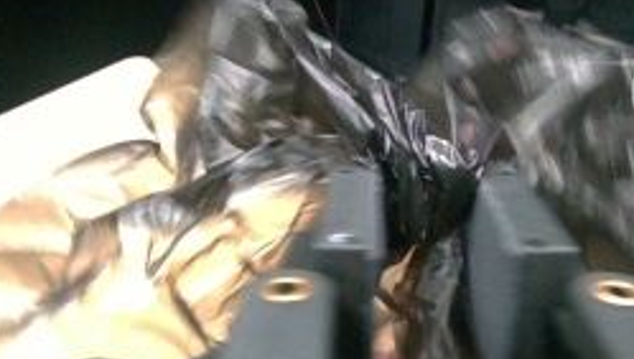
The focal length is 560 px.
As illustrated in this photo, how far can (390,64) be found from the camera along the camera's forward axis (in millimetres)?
1715

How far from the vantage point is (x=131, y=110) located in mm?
674

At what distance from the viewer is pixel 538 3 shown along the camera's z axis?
2067 millimetres

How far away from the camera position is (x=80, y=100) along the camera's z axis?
692mm

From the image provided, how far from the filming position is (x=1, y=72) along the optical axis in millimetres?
1042

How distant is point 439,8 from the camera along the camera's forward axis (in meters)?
1.548
